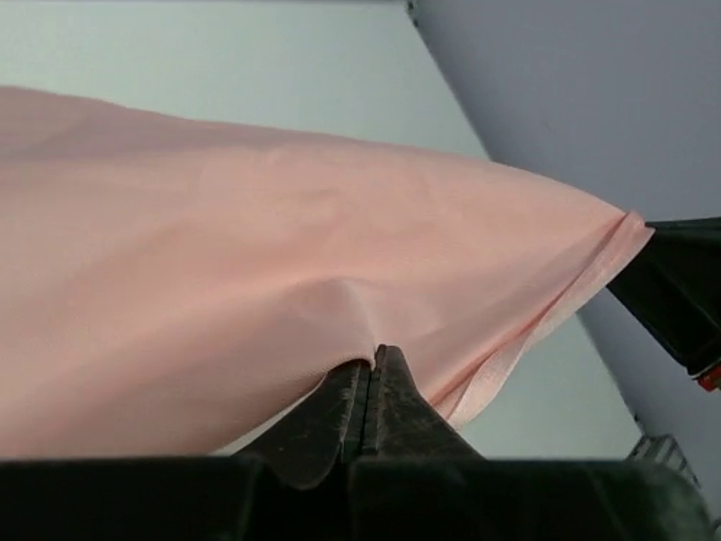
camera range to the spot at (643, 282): 0.26 m.
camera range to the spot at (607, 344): 0.78 m.
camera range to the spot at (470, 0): 0.82 m.
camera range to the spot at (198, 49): 0.55 m.
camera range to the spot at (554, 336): 0.70 m.
